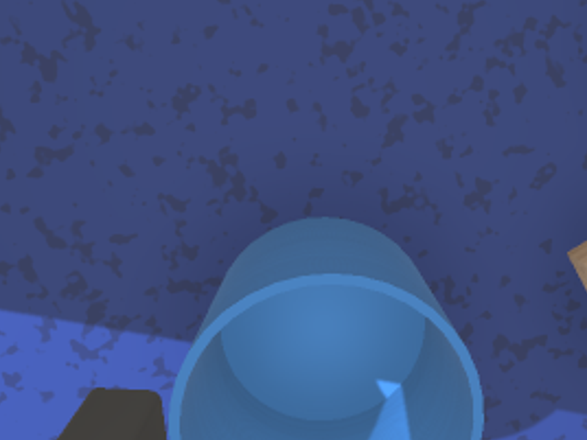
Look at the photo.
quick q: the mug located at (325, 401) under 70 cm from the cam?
Yes.
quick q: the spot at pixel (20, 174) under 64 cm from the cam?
Yes.
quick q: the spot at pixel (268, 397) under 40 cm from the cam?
Yes.
